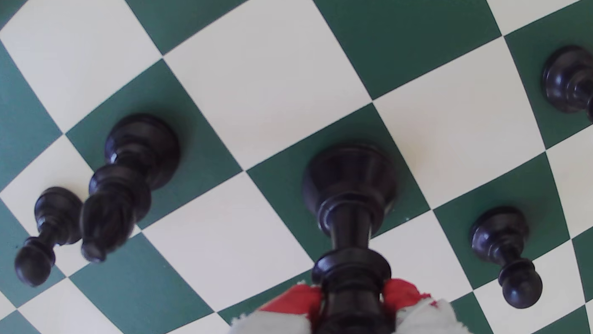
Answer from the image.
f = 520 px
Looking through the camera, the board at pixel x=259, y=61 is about 12.0 cm away.
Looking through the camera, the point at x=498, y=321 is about 16.4 cm away.
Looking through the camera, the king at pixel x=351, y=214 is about 11.9 cm away.
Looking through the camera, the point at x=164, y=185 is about 13.3 cm away.
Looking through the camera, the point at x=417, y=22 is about 11.5 cm away.
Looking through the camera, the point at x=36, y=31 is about 11.3 cm away.
